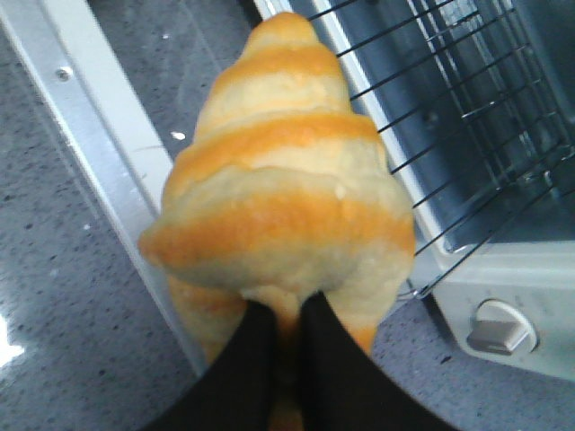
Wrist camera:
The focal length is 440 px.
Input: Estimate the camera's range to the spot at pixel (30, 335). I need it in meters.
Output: about 0.223 m
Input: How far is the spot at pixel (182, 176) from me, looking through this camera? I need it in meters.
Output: about 0.118 m
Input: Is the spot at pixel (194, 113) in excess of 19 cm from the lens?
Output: yes
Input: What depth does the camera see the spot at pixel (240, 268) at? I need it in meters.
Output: about 0.101 m
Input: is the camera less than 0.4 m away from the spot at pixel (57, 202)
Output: yes
